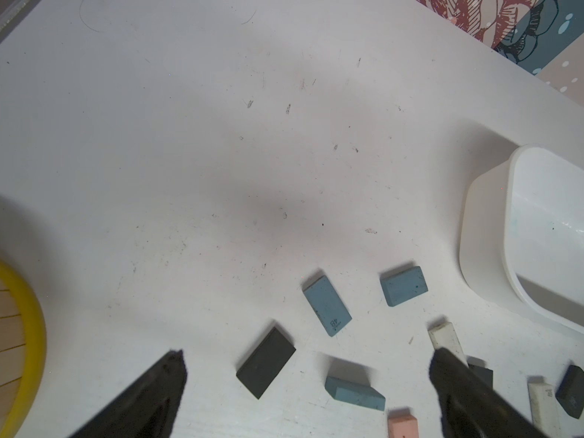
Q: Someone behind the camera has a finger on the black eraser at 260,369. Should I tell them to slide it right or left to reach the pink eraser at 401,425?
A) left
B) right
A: B
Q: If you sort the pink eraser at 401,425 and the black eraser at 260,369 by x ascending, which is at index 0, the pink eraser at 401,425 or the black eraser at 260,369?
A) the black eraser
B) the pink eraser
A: A
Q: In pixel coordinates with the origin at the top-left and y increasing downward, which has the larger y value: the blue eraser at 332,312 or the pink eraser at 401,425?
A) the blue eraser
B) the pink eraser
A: B
